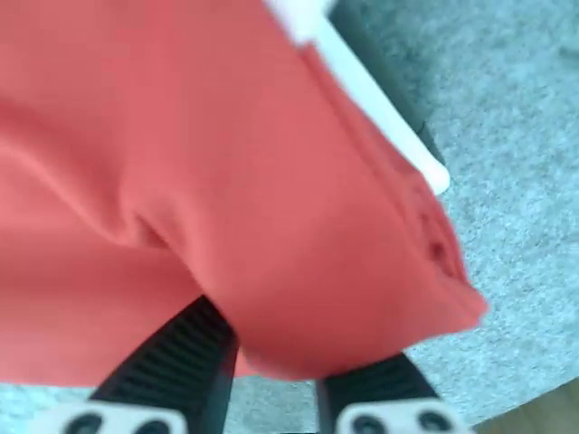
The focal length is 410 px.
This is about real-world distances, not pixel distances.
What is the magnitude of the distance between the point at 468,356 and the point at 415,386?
0.146 m

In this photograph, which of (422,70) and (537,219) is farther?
(537,219)

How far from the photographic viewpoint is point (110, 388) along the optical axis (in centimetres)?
7.8

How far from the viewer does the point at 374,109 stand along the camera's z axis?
116mm

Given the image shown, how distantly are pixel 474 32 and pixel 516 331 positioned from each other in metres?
0.143

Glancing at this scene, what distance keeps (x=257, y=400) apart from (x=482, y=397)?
0.128 m

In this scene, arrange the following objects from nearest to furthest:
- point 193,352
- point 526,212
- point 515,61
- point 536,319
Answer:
point 193,352, point 515,61, point 526,212, point 536,319

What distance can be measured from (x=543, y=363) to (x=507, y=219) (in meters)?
0.097

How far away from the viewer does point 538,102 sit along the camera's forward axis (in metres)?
0.140

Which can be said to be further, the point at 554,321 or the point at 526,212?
the point at 554,321

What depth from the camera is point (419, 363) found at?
216mm

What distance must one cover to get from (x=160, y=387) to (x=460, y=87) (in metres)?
0.128

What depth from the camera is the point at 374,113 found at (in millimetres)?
117

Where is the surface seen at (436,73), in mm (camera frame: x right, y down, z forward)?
(47, -48, 138)

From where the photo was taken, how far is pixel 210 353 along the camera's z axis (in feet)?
0.309

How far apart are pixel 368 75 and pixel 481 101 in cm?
5.2

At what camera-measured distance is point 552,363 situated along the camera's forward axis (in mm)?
210

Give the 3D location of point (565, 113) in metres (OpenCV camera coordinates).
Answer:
(0.093, -0.036, 0.142)

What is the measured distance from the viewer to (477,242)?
0.566ft

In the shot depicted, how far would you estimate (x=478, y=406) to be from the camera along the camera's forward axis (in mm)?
234

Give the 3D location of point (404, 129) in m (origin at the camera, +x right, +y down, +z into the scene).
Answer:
(0.031, -0.025, 0.118)

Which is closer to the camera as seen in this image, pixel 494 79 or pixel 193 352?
pixel 193 352

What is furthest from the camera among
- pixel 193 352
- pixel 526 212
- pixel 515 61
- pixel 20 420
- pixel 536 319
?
pixel 20 420
